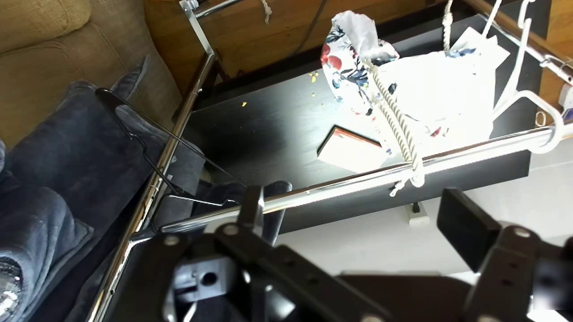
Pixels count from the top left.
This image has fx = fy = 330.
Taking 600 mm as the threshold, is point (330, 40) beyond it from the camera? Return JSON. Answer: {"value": true}
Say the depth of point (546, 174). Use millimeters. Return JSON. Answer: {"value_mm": 1200}
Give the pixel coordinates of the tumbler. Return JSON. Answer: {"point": null}
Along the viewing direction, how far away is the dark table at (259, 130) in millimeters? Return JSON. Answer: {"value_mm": 902}
